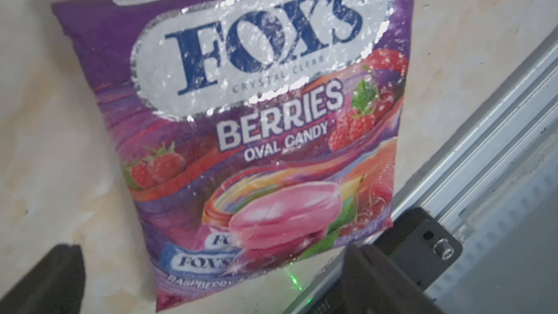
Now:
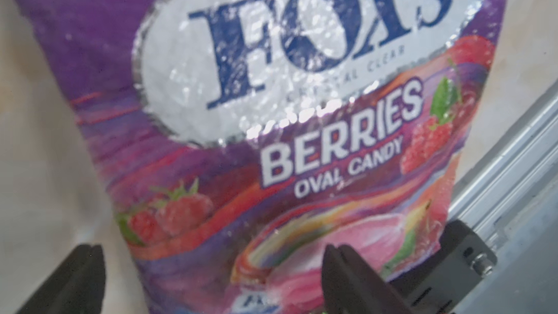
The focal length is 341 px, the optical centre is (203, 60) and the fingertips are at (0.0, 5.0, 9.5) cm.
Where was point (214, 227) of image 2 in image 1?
[187, 178]
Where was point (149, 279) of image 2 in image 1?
[145, 217]
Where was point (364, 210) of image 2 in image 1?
[302, 176]
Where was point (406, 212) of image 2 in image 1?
[340, 181]
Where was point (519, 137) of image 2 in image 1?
[469, 136]
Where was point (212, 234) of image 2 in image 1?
[186, 183]
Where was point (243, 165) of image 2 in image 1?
[205, 134]
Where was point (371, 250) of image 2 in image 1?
[313, 210]
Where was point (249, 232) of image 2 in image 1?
[212, 184]
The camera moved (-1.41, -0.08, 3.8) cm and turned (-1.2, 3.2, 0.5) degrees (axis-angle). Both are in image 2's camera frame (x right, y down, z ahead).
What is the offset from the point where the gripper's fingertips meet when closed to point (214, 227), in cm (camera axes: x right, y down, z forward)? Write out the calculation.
Same point in image 1: (187, 178)
Lens distortion: small
Without the rotation = (187, 178) rotated by (1.2, -3.2, -0.5) degrees = (169, 171)
Shift in y = 171 - 227 = -56 px
Pixels from centre = 171 - 60 = 111 px
Depth = (focal length × move down - pixels from centre × move ahead) / shift = (341 × (-0.08) - 111 × 3.8) / (-56) = (-27.28 - 421.8) / (-56) = -449.08 / (-56) = 8.0 cm
Right of the camera ≈ 0.3 cm
Down from the camera ≈ 3.7 cm
From the fingertips = (right, down, depth) - fingertips = (0.3, 3.7, 8.0) - (0.0, 5.0, 9.5) = (0.3, -1.3, -1.5) cm
Is that point where the fingertips would close? no
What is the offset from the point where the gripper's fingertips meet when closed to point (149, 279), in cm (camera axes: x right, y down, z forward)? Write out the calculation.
Same point in image 1: (145, 217)
Lens distortion: small
Without the rotation = (145, 217) rotated by (1.2, -3.2, -0.5) degrees = (127, 211)
Shift in y = 211 - 279 = -68 px
Pixels from centre = 211 - 60 = 151 px
Depth = (focal length × move down - pixels from centre × move ahead) / shift = (341 × (-0.08) - 151 × 3.8) / (-68) = (-27.28 - 573.8) / (-68) = -601.08 / (-68) = 8.8 cm
Right of the camera ≈ -1.4 cm
Down from the camera ≈ 5.3 cm
From the fingertips = (right, down, depth) - fingertips = (-1.4, 5.3, 8.8) - (0.0, 5.0, 9.5) = (-1.4, 0.3, -0.7) cm
Is that point where the fingertips would close? yes
